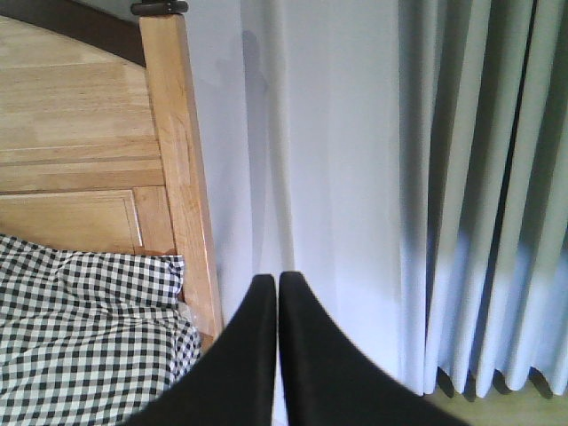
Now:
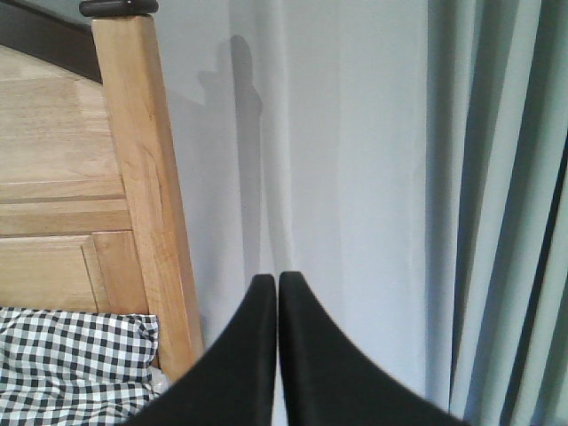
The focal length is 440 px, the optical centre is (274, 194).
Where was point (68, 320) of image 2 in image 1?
[112, 259]
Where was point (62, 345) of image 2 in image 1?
[108, 277]
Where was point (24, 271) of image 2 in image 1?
[76, 219]
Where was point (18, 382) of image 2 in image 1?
[75, 303]
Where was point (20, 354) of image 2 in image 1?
[76, 283]
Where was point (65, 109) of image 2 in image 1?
[115, 87]
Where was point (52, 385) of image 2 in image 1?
[102, 307]
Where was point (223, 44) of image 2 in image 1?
[236, 38]
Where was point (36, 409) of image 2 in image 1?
[92, 321]
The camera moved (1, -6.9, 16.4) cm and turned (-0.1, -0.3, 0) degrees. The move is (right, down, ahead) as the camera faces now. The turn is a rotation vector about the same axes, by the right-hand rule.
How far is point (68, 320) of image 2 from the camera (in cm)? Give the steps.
Match in image 1: (112, 259)
Lens distortion: small
With the camera's turn undone = (112, 259) rotated by (0.1, 0.3, 0) degrees = (115, 258)
Disparity in y = 258 - 320 = -62 px
Pixels from centre = 258 - 194 = 64 px
Depth = (focal length * move down - pixels from centre * move ahead) / disparity = (440 * (-6.9) - 64 * 16.4) / (-62) = (-3036 - 1049.6) / (-62) = -4085.6 / (-62) = 65.9 cm
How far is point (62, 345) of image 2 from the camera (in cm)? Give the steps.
Match in image 1: (108, 277)
Lens distortion: small
With the camera's turn undone = (108, 277) rotated by (0.1, 0.3, 0) degrees = (111, 276)
Disparity in y = 276 - 345 = -69 px
Pixels from centre = 276 - 194 = 82 px
Depth = (focal length * move down - pixels from centre * move ahead) / disparity = (440 * (-6.9) - 82 * 16.4) / (-69) = (-3036 - 1344.8) / (-69) = -4380.8 / (-69) = 63.5 cm
